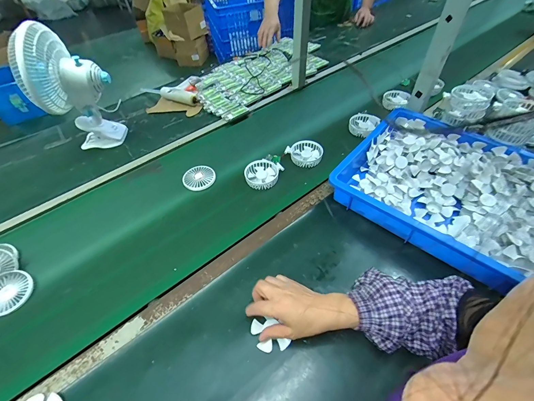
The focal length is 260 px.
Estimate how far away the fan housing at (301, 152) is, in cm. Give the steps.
Opposite edges: (284, 152), (323, 152)
Real span: about 11.2 cm
Apparent span = 323 - 284 = 39 px
Distance = focal length * real span / apparent span = 260 * 11.2 / 39 = 74.7 cm
